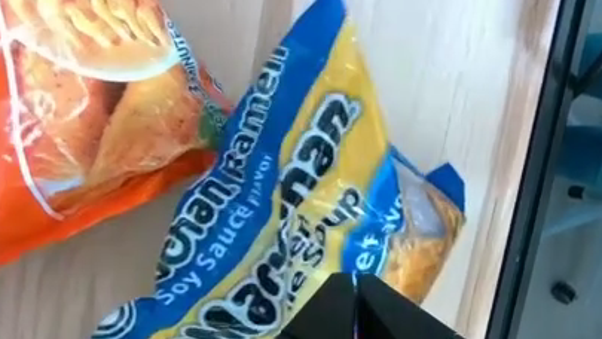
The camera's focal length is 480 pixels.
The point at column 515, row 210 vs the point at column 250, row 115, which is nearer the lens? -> the point at column 250, row 115
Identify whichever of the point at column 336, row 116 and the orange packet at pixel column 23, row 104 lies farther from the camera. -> the point at column 336, row 116
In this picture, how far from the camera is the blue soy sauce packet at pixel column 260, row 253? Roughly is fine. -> 12 cm
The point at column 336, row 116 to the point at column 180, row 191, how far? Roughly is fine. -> 7 cm
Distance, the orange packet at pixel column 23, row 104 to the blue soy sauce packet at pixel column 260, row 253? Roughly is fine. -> 6 cm
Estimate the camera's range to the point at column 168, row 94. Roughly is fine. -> 13 cm
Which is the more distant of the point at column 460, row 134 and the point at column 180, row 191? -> the point at column 460, row 134
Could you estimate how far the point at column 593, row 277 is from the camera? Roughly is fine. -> 129 cm
